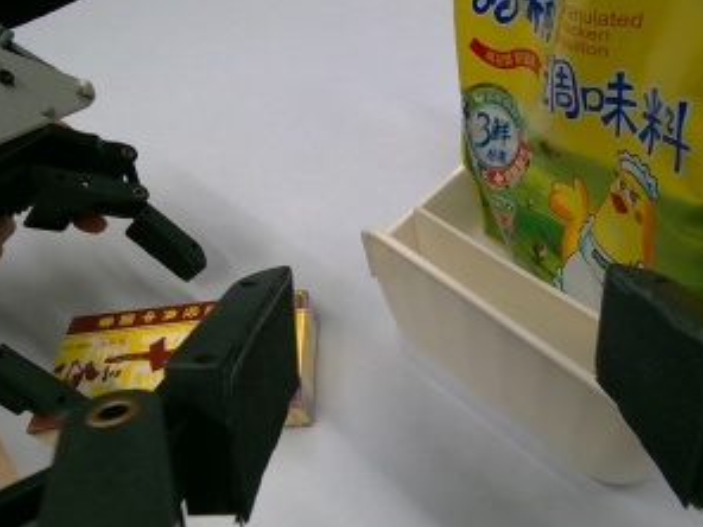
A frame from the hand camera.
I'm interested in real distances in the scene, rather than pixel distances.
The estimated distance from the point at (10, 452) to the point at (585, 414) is 0.260 m.
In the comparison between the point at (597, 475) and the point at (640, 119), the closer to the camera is the point at (640, 119).
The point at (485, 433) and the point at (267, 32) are 0.404 m apart.
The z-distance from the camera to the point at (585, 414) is 0.147 m.
